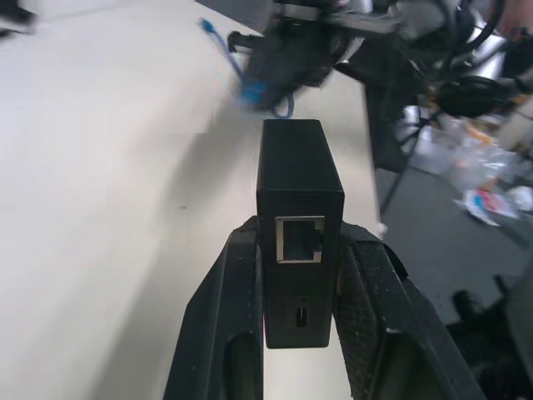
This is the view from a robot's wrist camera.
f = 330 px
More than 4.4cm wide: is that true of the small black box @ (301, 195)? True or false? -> False
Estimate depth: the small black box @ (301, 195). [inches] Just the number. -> 2.9
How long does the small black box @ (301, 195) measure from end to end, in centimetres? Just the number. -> 7.0
